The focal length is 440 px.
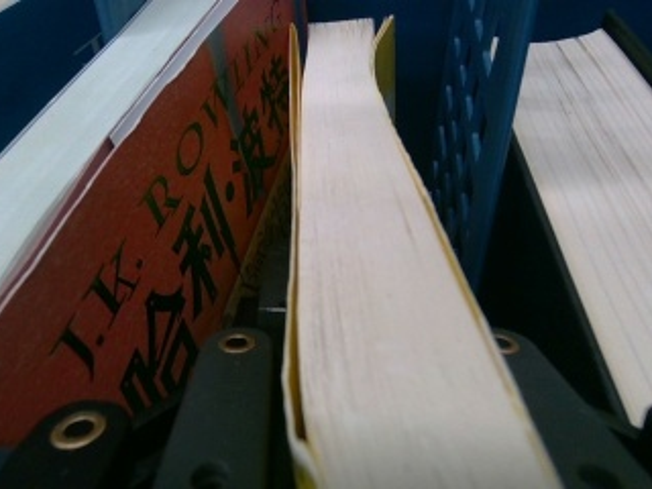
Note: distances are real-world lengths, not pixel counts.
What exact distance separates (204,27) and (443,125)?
11.1 centimetres

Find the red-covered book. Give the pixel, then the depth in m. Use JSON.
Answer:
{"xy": [147, 265], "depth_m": 0.074}

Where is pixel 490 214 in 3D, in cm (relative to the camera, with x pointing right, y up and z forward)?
(3.7, 0.7, 10.3)

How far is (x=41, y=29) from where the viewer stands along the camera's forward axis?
0.110 meters

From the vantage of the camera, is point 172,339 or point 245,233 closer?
point 172,339

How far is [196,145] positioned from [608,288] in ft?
0.268

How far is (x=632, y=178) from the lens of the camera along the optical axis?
10.1cm

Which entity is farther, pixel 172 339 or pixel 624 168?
pixel 624 168

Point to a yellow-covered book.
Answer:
(382, 306)

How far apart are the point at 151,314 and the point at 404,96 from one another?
0.154 meters

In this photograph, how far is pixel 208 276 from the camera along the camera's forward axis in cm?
9.4

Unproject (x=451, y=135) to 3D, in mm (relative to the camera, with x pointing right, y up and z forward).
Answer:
(43, 38, 156)

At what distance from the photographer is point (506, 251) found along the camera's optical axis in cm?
10.9

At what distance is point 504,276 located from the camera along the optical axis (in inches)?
4.35

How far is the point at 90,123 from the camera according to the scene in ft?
0.226

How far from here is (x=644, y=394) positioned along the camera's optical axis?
70mm

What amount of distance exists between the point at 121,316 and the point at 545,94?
12.1 centimetres

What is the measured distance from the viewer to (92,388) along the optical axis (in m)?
0.058

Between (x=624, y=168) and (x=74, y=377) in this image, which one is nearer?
(x=74, y=377)
